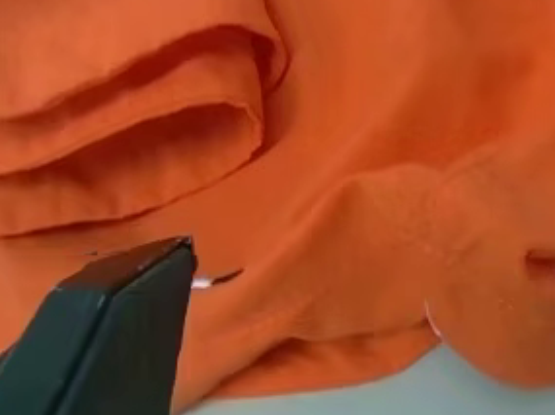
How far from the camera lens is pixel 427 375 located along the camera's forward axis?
6.75 inches

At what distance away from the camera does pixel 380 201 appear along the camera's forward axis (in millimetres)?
158

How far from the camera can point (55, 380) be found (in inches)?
2.67

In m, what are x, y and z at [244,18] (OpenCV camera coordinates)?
(-0.008, -0.048, 0.199)

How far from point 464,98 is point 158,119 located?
0.271 feet

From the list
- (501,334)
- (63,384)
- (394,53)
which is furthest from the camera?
(394,53)

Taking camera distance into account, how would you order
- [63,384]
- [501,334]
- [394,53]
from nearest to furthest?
[63,384]
[501,334]
[394,53]

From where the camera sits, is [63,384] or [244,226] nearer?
[63,384]

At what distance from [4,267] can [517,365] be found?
13.6 cm

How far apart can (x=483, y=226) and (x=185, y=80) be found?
0.278ft

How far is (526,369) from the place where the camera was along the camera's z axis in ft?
0.482

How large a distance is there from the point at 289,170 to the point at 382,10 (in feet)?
0.158

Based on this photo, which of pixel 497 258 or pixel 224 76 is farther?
pixel 224 76

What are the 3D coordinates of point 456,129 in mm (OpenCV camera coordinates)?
(41, -18, 173)

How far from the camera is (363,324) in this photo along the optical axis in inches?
6.51

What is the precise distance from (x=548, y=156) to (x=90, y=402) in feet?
0.399

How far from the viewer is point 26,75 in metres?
0.206

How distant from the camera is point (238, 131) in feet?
0.677

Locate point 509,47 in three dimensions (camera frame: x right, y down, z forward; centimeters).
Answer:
(5.6, -3.9, 18.2)

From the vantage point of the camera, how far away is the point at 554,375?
14.5 cm

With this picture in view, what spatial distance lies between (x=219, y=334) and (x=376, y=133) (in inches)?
2.26

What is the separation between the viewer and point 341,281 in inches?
6.51
